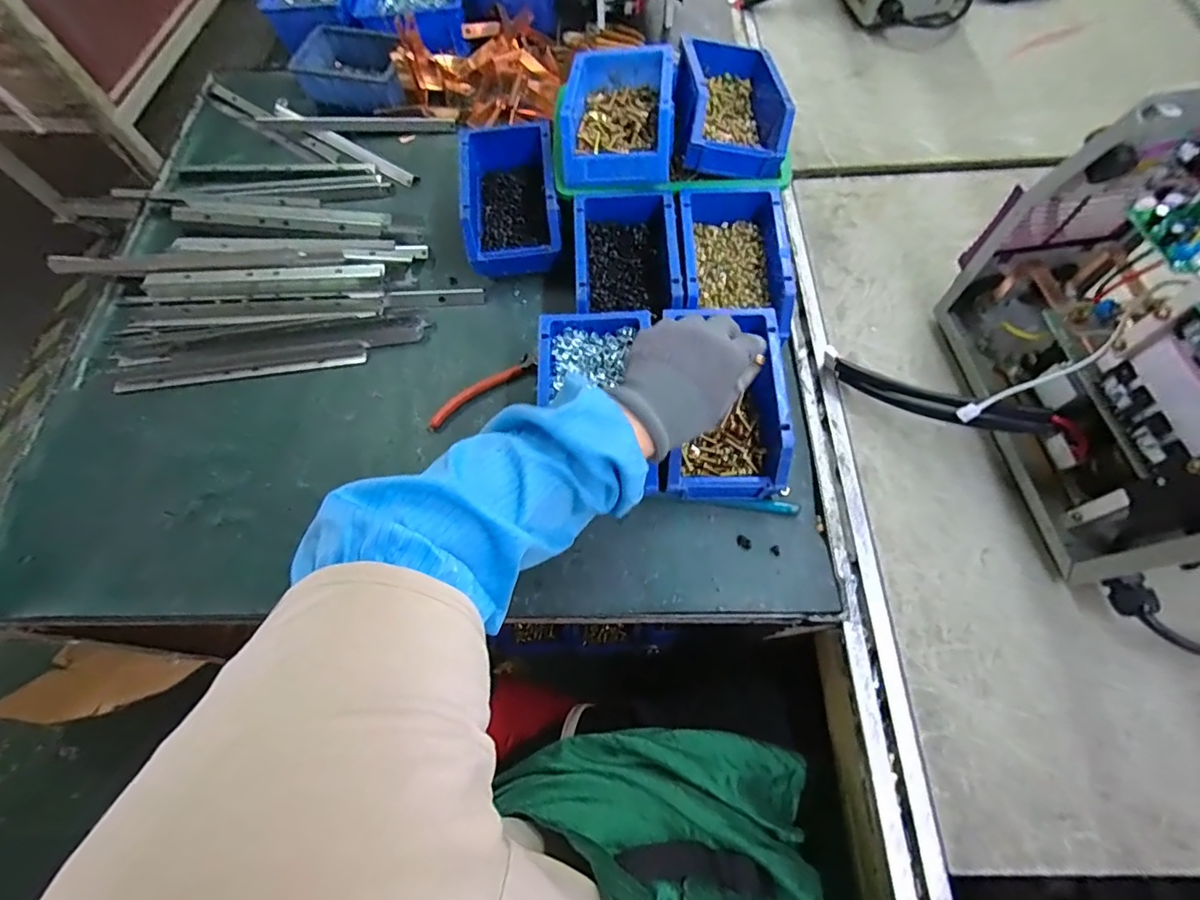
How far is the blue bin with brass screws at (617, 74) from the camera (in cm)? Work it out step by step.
Edge pixels: (614, 48), (614, 187)
True span ≈ 14.3 cm
Apparent span = 187 − 48 = 139 px
Focal length ≈ 520 px
Distance = focal length × true span ÷ apparent span = 520 × 14.3 ÷ 139 = 53.5 cm
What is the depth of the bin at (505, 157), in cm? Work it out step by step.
Edge pixels: (509, 125), (509, 276)
True span ≈ 16.8 cm
Apparent span = 276 − 125 = 151 px
Distance = focal length × true span ÷ apparent span = 520 × 16.8 ÷ 151 = 57.9 cm
